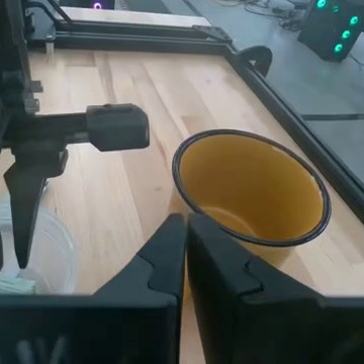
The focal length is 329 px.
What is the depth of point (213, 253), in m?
0.078
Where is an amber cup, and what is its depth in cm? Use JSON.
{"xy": [251, 192], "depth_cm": 29.0}
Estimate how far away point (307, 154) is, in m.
0.425
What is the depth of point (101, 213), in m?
0.306
